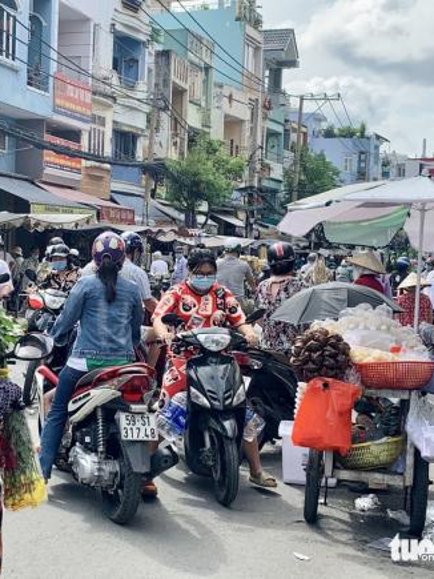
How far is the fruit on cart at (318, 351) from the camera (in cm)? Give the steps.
Endpoints: (291, 360), (352, 360)
Actual size ~ 33.9 cm
Size in pixels = 352 - 291 = 61 px
Focal length ~ 860 px
Depth = focal length * actual size / size in pixels = 860 * 33.9 / 61 = 477.9 cm
